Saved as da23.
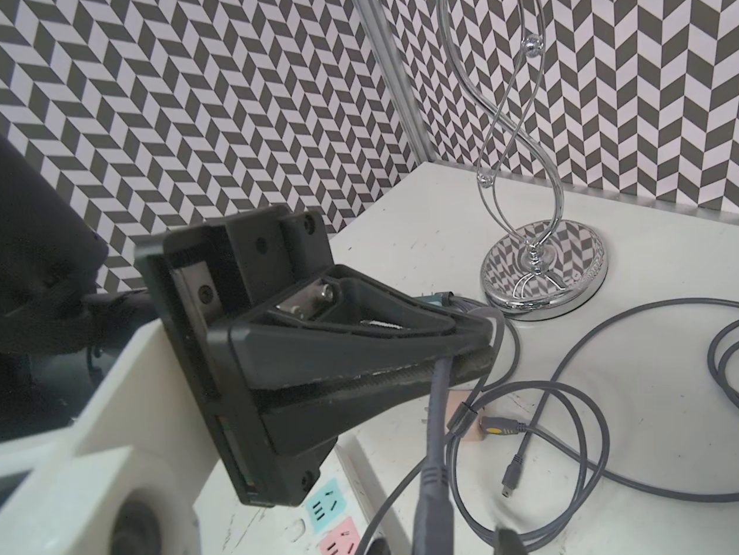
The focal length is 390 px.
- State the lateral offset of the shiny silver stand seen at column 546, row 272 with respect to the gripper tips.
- 5.9 inches right, roughly.
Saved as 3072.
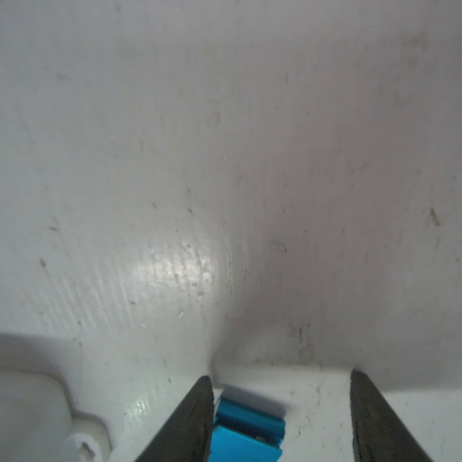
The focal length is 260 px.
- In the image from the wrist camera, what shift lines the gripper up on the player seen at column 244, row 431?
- Just 0.2 inches left and 0.6 inches down.
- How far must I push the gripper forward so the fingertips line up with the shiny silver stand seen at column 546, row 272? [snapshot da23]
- Roughly 14.2 inches ahead of the tips.
